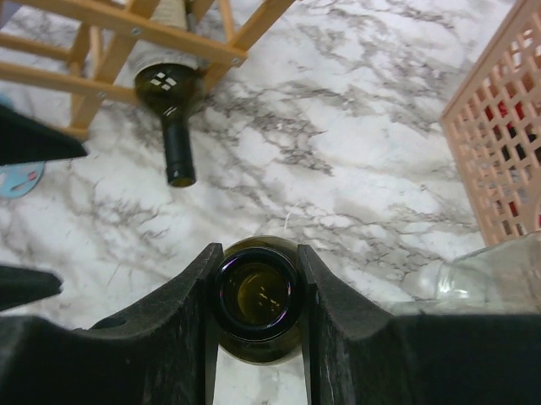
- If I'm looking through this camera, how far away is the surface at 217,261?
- about 12.5 centimeters
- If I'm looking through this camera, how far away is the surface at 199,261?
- about 12.1 centimeters
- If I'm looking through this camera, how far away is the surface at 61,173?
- about 48.0 centimeters
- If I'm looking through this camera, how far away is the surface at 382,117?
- about 44.4 centimeters
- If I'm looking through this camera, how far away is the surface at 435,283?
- about 38.7 centimeters
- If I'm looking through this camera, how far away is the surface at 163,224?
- about 44.3 centimeters
